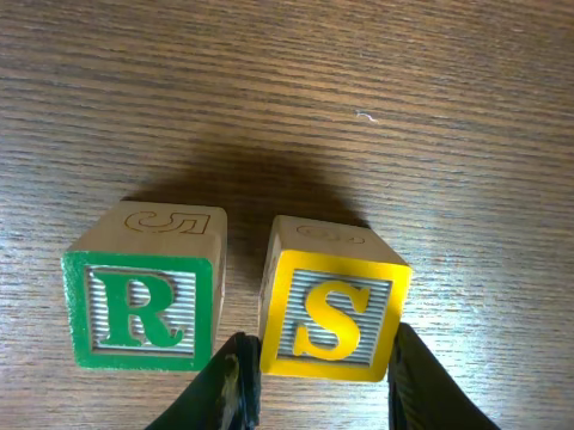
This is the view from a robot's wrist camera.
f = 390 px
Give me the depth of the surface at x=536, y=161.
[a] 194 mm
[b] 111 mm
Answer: [b] 111 mm
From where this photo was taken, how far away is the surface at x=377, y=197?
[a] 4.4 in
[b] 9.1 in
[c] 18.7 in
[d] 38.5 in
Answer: [a] 4.4 in
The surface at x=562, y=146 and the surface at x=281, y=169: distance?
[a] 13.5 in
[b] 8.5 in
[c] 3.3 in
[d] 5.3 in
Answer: [c] 3.3 in
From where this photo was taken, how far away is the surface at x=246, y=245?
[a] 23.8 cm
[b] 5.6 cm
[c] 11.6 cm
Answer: [c] 11.6 cm
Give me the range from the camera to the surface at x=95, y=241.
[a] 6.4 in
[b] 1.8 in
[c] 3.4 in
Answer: [c] 3.4 in
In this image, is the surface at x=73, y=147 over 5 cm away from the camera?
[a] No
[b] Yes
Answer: [b] Yes
